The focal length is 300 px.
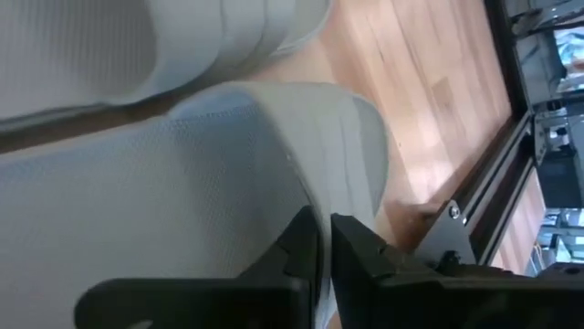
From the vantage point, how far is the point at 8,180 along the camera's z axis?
0.294ft

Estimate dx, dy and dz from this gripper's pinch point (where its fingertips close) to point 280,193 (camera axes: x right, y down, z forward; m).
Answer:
(-0.016, -0.008, 0.012)

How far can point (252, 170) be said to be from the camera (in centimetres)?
12.4

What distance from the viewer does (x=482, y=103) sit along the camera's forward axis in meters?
0.370

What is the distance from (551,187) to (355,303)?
342.9 cm

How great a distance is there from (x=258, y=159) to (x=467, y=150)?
0.293 meters

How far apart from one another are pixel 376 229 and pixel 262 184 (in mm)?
123

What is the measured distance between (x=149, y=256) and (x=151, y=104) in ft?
0.196

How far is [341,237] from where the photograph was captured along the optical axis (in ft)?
0.264

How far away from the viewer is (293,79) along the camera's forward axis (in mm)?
180

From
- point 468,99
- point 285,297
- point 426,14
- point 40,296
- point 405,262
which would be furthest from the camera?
point 468,99

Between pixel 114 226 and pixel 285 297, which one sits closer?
pixel 285 297

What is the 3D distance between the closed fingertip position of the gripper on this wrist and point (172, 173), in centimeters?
6.1

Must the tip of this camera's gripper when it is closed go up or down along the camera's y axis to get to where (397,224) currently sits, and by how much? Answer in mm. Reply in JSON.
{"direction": "down", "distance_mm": 27}

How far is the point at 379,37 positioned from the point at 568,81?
5591 mm

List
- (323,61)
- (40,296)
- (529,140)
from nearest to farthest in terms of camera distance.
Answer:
(40,296), (323,61), (529,140)

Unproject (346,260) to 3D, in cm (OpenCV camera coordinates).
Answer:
(1.4, 2.4, 7.6)

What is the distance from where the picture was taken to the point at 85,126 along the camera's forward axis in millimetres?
108

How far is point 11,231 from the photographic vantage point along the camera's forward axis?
0.294ft

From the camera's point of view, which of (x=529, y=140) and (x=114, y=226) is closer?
(x=114, y=226)

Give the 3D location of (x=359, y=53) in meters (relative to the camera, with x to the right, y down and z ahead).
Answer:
(0.050, -0.086, 0.224)

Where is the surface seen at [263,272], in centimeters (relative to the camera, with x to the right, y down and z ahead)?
(-0.6, 2.2, 6.0)

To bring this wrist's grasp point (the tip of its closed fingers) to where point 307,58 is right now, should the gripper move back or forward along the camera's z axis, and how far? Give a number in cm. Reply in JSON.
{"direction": "forward", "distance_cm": 8.0}

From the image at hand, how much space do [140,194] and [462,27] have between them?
15.77 inches

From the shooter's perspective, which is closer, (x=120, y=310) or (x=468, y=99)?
(x=120, y=310)

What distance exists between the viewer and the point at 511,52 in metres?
0.417

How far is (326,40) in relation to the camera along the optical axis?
0.664 feet
